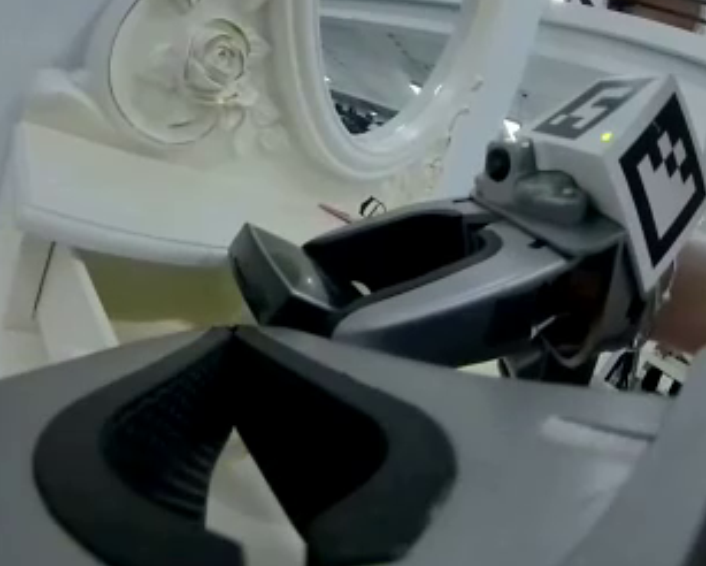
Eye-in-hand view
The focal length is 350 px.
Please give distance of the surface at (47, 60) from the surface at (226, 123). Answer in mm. 160 millimeters.
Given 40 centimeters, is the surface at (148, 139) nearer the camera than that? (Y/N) Y.
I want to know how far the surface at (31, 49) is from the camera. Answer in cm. 13.2 centimeters.
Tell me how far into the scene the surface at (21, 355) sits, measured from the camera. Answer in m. 0.137 meters.
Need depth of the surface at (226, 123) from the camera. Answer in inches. 10.5 inches.
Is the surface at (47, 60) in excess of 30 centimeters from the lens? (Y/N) N.
